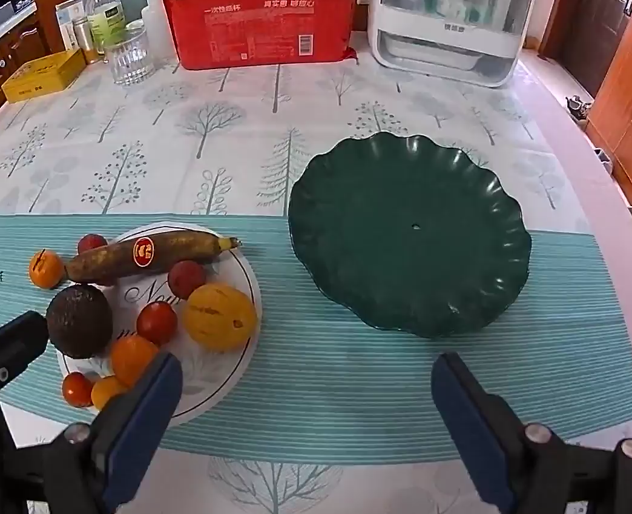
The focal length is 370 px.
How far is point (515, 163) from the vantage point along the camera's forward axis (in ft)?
1.411

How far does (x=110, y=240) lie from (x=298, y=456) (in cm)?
28.0

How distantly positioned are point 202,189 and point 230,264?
0.106m

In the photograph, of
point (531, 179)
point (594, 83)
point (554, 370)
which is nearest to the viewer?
point (554, 370)

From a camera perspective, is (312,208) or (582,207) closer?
(312,208)

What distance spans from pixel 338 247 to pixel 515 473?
11.01 inches

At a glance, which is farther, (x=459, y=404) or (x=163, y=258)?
(x=163, y=258)

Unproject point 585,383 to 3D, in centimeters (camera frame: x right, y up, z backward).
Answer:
(25.7, -12.0, -26.9)

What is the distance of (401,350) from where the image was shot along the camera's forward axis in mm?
293

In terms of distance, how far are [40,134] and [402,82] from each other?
59.7cm

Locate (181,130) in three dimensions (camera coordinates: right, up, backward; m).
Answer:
(-0.177, 0.168, -0.448)

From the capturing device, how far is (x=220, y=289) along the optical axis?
270 mm

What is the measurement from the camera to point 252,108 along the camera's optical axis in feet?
1.556

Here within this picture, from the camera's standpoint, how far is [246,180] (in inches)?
15.55

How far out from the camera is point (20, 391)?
0.248 meters

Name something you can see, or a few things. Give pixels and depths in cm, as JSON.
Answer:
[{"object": "browned banana", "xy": [148, 254], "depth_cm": 29.8}, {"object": "orange", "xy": [46, 270], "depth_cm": 29.3}, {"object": "empty dark green plate", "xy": [408, 233], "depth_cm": 34.9}, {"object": "dark avocado", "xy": [80, 321], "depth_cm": 24.5}, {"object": "yellow melon", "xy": [219, 316], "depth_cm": 25.5}, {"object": "white plate", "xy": [239, 354], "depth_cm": 28.7}]

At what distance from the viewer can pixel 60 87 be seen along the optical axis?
20.98 inches

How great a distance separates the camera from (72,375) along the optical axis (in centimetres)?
24.7
